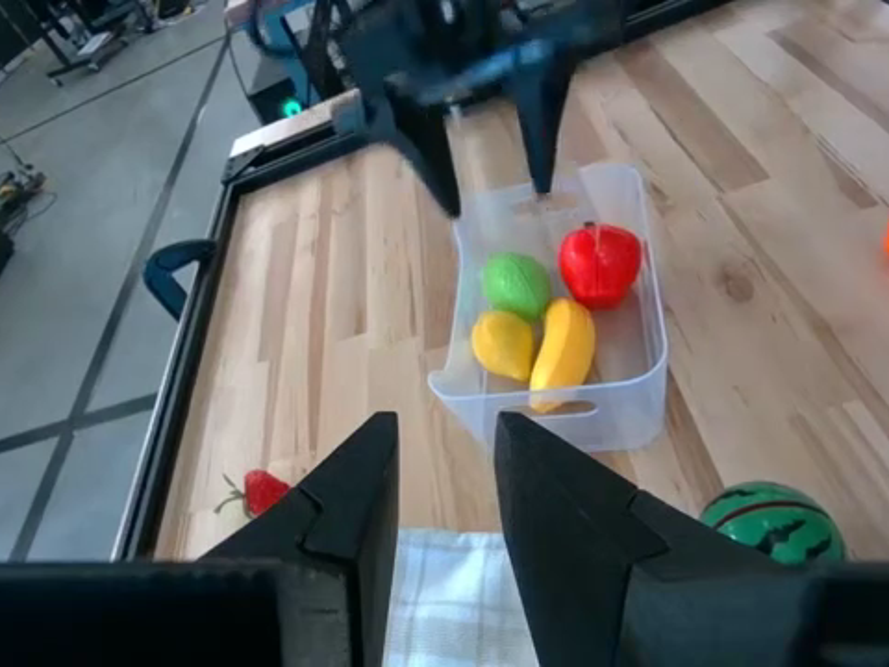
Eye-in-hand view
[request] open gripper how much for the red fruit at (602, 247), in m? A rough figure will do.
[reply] 0.05 metres
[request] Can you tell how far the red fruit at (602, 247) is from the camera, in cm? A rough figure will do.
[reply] 41 centimetres
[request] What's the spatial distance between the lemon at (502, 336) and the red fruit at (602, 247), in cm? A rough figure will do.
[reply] 9 centimetres
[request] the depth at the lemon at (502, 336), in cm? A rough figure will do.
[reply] 42 centimetres
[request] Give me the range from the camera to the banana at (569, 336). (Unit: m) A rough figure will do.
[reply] 0.40 metres
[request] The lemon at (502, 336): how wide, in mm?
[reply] 42 millimetres
